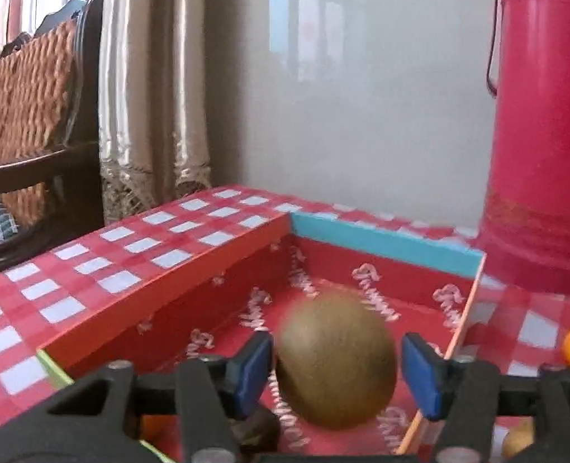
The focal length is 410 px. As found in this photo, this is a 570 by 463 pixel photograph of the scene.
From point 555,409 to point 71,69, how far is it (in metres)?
0.901

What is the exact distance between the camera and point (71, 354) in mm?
190

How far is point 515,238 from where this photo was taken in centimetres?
32.8

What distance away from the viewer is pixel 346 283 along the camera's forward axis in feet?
1.127

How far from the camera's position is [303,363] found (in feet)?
0.388

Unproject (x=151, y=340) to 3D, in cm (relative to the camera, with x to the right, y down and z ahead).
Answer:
(-8.4, 6.6, 24.2)

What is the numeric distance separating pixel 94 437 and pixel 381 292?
0.291 meters

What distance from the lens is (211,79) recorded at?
70.1 cm

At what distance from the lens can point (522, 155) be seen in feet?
1.013

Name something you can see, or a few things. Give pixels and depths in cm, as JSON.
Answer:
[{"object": "brown kiwi", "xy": [336, 366], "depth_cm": 11.6}, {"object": "red box", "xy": [169, 287], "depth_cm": 25.3}]

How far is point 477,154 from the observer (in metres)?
0.466

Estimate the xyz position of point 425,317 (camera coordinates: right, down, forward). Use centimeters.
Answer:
(10.6, 6.6, 29.9)

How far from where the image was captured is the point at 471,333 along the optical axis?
0.898 feet

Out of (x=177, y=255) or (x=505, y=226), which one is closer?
(x=505, y=226)

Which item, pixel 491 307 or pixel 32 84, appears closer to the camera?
pixel 491 307

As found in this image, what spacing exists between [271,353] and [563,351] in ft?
0.741

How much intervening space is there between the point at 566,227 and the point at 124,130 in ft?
2.025

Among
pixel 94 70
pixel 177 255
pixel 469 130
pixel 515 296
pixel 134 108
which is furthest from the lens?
pixel 94 70
